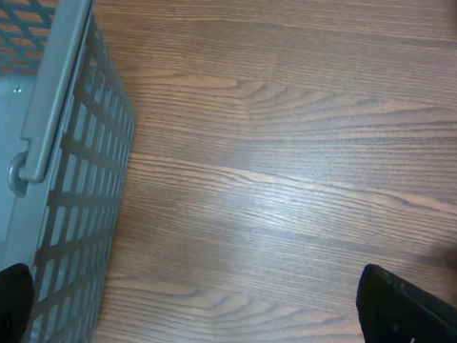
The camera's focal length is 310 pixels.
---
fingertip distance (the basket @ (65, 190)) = 13.8 cm
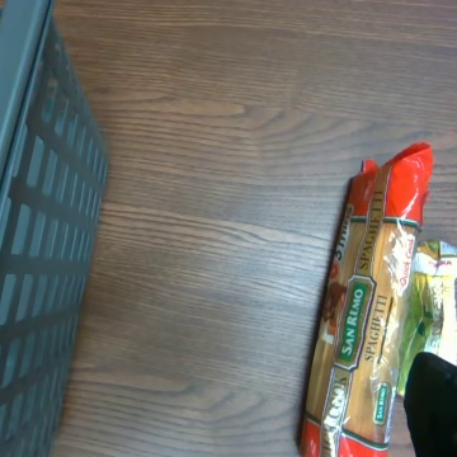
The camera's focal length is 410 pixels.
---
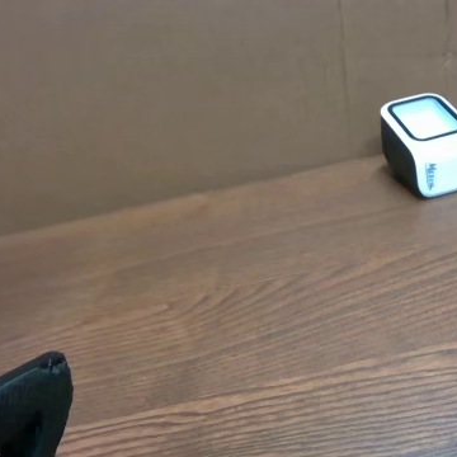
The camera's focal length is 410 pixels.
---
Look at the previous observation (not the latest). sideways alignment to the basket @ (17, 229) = 8.3 cm left
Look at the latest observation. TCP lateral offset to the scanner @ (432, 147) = 17.0 cm right
